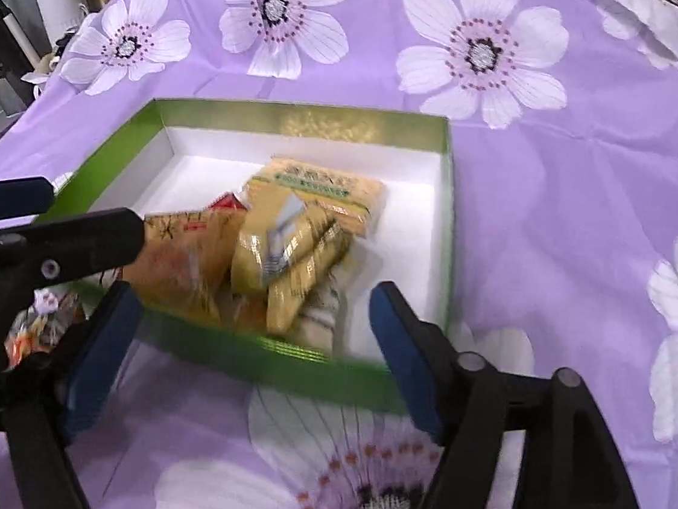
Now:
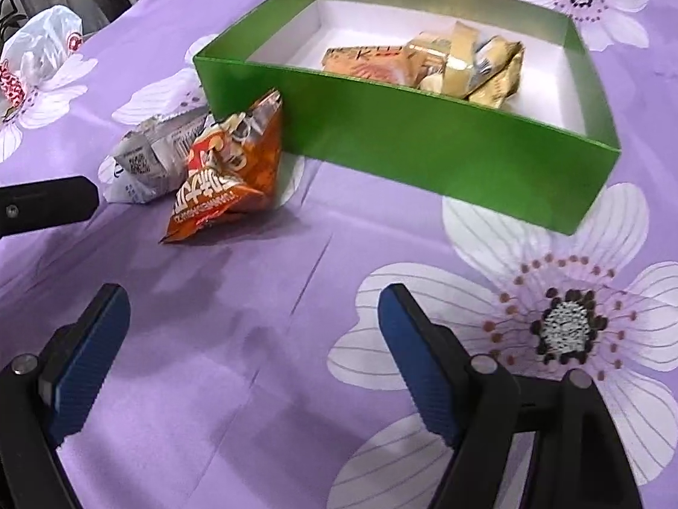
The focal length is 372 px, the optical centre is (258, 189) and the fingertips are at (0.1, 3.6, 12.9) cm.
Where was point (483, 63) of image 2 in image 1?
[277, 255]
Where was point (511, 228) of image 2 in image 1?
[328, 419]
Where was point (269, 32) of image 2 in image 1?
[113, 173]
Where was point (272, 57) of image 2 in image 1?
[116, 202]
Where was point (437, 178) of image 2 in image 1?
[248, 370]
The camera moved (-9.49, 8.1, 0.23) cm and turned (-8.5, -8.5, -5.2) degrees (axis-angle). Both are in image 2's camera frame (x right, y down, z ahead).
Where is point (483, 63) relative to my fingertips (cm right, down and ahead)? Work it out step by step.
In image 1: (277, 255)
Lens distortion: too large to triangulate
Depth: about 17.6 cm
Right of the camera: about 13.0 cm
Down from the camera: about -7.3 cm
From the fingertips = (right, down, depth) - fingertips = (13.0, -7.3, 17.6) - (0.1, 3.6, 12.9) = (12.9, -10.9, 4.7) cm
If I closed now, would that point be between the fingertips? no
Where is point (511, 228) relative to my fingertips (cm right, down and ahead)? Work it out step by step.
In image 1: (328, 419)
Lens distortion: too large to triangulate
Depth: about 18.0 cm
Right of the camera: about 14.9 cm
Down from the camera: about 2.3 cm
From the fingertips = (right, down, depth) - fingertips = (14.9, 2.3, 18.0) - (0.1, 3.6, 12.9) = (14.8, -1.3, 5.1) cm
If I closed now, would that point be between the fingertips? no
